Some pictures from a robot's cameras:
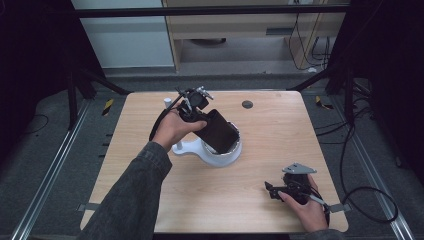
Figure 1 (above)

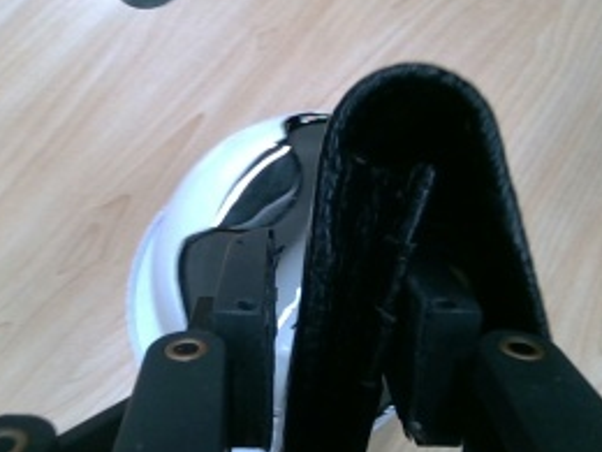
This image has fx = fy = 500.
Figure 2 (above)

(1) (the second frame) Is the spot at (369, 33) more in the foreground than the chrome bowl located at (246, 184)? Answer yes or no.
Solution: No
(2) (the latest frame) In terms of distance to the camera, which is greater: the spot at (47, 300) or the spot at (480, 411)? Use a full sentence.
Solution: Of the spot at (47, 300) and the spot at (480, 411), the more distant from the viewpoint is the spot at (47, 300).
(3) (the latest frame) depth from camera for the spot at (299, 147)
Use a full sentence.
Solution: From the lens, the spot at (299, 147) is about 19.0 centimetres away.
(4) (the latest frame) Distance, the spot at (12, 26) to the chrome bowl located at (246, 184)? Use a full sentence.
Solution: The direct distance between the spot at (12, 26) and the chrome bowl located at (246, 184) works out to 27.3 centimetres.
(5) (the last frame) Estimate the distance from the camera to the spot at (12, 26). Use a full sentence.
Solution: The spot at (12, 26) is at a depth of 34.2 centimetres.
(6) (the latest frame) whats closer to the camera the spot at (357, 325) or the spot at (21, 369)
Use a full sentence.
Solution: The nearer to the camera, of the spot at (357, 325) and the spot at (21, 369), is the spot at (357, 325).
